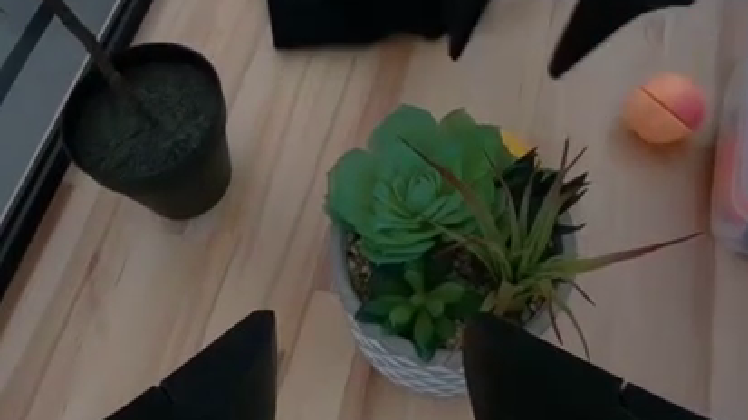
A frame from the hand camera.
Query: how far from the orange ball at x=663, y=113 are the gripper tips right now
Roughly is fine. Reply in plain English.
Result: That's about 41cm.
